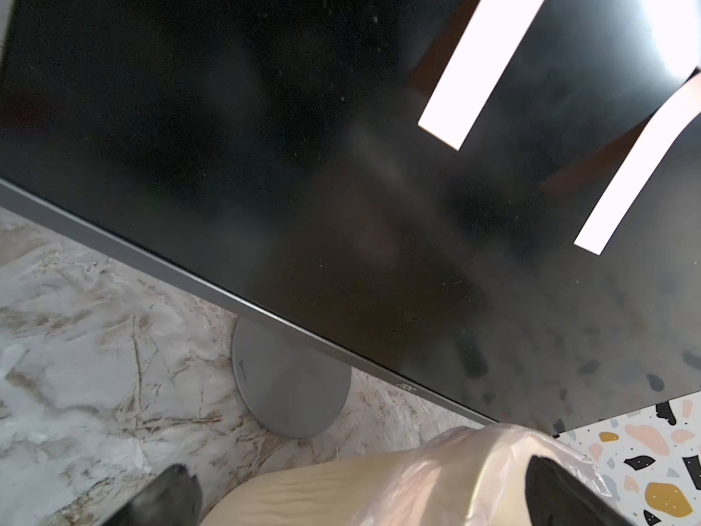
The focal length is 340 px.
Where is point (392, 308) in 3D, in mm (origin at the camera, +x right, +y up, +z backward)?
(30, -31, -233)

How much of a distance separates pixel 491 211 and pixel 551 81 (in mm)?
61

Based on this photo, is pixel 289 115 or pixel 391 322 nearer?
pixel 289 115

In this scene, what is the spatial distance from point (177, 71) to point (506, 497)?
232 mm

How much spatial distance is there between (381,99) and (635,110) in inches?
4.34

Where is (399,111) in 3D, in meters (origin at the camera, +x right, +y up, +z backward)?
(0.020, 0.058, -0.142)

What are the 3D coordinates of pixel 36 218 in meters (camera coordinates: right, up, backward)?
(-0.147, 0.019, -0.167)

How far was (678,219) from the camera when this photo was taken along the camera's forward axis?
18.8 centimetres

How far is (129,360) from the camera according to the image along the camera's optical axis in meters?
0.333

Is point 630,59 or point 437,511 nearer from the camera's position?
point 630,59

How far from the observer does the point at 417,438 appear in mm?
589

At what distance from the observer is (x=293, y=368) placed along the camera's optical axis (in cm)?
44.4

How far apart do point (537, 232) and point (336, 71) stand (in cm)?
13.6

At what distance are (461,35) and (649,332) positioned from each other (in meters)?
0.294

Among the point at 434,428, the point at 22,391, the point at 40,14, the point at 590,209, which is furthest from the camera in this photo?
the point at 434,428

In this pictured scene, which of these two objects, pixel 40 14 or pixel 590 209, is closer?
pixel 40 14

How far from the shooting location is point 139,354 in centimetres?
34.0

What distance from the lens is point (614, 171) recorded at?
164 millimetres

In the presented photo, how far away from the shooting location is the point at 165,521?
7.8 centimetres

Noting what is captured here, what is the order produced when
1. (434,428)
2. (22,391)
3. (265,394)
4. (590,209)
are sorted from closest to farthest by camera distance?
(590,209) → (22,391) → (265,394) → (434,428)

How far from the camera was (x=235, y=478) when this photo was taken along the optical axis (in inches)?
14.11

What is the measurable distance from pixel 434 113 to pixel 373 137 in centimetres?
3.1

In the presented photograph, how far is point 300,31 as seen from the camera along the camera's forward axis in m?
0.122
